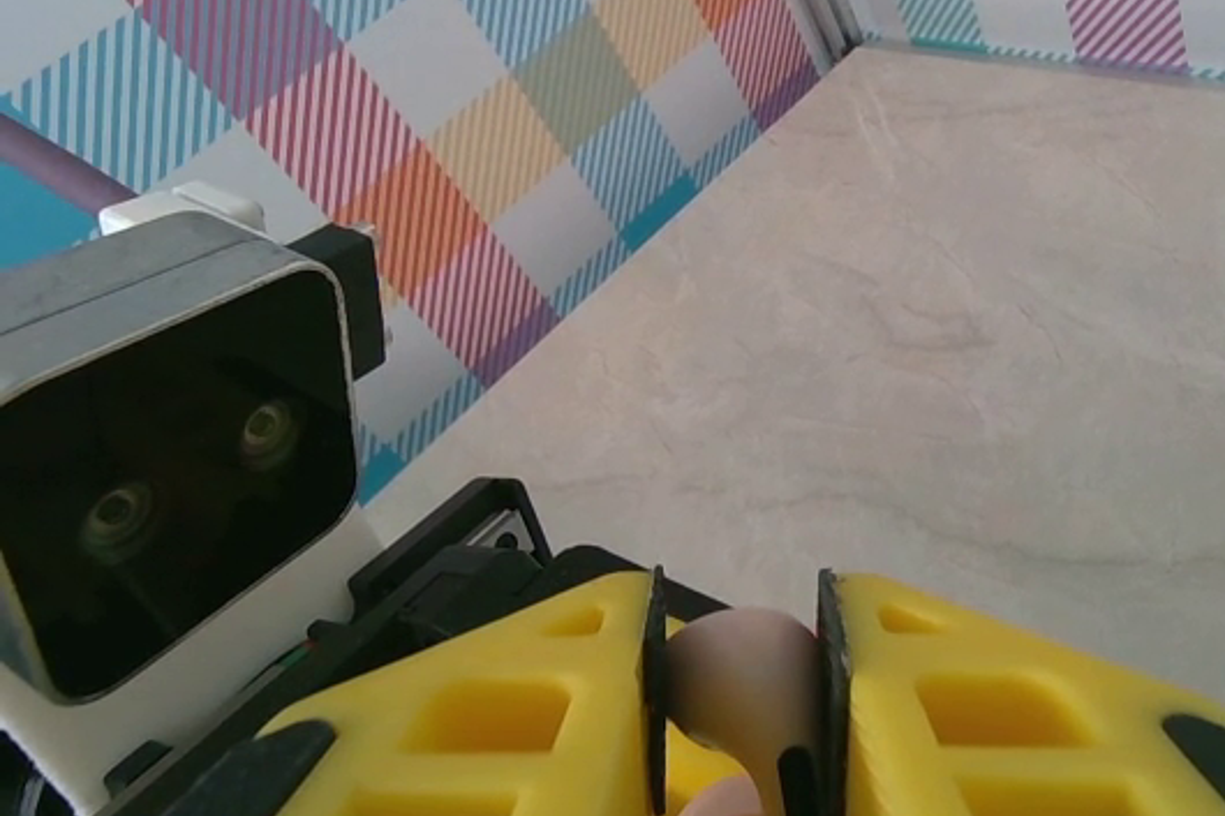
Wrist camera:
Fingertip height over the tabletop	31.1cm.
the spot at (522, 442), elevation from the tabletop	0.0cm.
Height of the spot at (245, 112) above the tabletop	25.0cm.
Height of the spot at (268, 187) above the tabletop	20.3cm.
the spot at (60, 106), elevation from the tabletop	31.3cm.
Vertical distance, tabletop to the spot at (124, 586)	33.9cm.
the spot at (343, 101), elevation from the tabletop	21.8cm.
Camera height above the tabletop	39.0cm.
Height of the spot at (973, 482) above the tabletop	0.0cm.
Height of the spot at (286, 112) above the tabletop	23.5cm.
